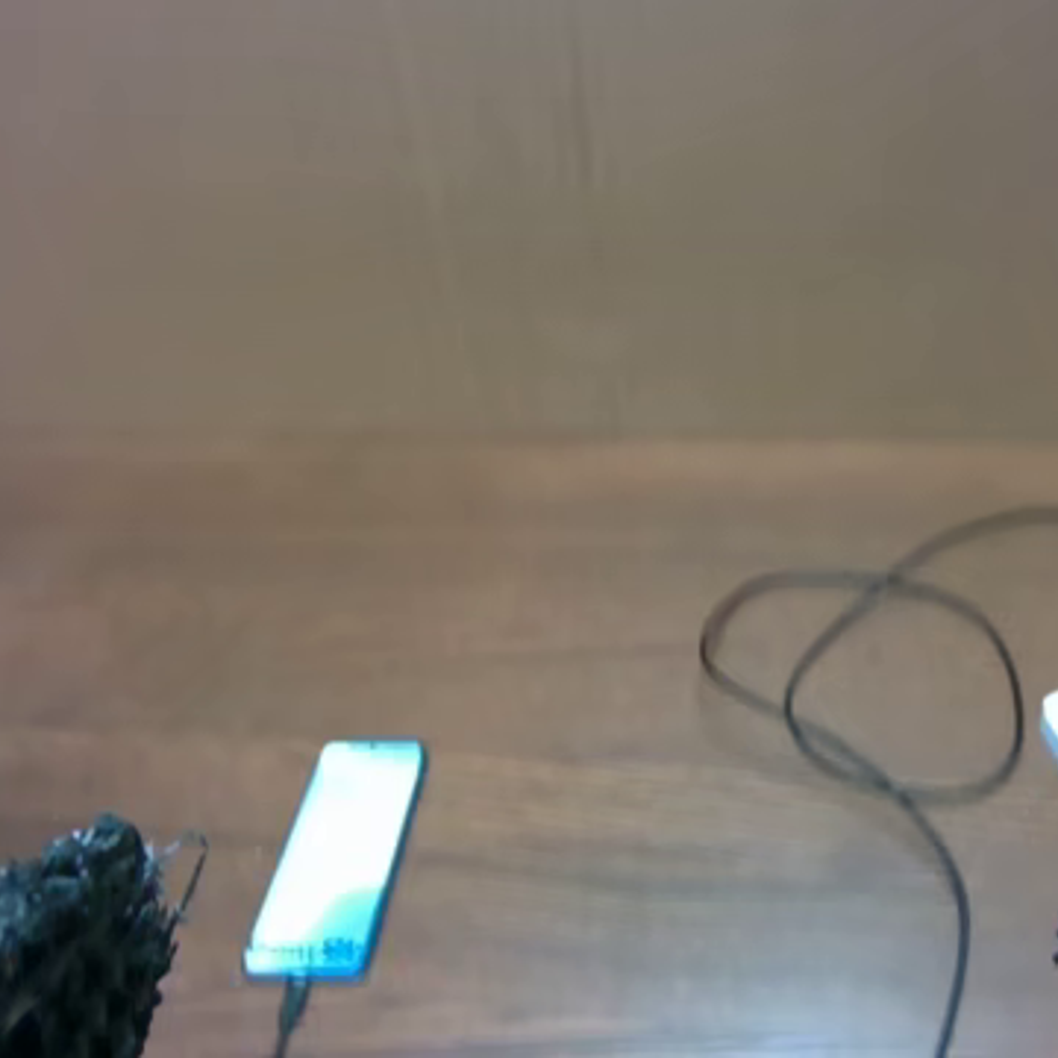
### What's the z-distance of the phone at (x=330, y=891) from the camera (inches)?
Roughly 23.0 in.

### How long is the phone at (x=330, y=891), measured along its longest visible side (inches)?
About 6.2 in, I think.

